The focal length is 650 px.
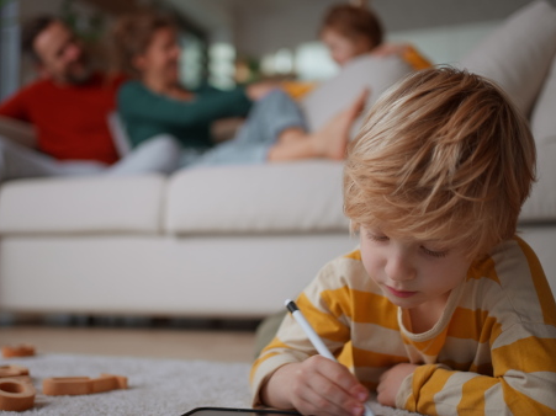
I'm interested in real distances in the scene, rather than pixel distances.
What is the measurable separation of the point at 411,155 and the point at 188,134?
1.66 m

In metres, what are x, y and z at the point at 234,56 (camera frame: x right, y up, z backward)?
(-0.47, 1.66, -7.06)

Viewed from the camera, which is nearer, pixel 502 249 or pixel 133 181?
pixel 502 249

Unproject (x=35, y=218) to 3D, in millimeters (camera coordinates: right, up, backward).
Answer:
(-665, -29, -1750)

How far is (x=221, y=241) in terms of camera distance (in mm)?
1608

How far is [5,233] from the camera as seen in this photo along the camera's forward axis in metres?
1.80

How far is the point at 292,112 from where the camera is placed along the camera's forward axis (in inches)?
79.0

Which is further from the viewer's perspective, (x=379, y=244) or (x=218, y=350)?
(x=218, y=350)

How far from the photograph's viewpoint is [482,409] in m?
0.67

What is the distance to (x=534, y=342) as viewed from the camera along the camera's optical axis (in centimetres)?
67

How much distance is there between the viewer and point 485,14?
644cm

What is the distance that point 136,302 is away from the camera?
1675 mm

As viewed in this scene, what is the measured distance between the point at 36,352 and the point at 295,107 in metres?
1.10

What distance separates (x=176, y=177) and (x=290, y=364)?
1009mm

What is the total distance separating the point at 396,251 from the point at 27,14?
3580 mm

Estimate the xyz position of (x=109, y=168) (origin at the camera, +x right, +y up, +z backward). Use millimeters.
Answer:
(-591, 140, -2250)

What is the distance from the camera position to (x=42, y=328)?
1.82 m

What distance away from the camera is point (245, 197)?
5.11 ft

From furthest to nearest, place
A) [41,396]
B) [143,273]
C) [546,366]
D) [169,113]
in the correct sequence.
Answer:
1. [169,113]
2. [143,273]
3. [41,396]
4. [546,366]

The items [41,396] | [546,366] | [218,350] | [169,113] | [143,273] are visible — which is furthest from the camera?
[169,113]

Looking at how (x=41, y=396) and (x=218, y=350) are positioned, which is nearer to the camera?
(x=41, y=396)

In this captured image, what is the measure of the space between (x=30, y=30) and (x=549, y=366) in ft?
7.46

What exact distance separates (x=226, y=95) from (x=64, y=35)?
729 millimetres
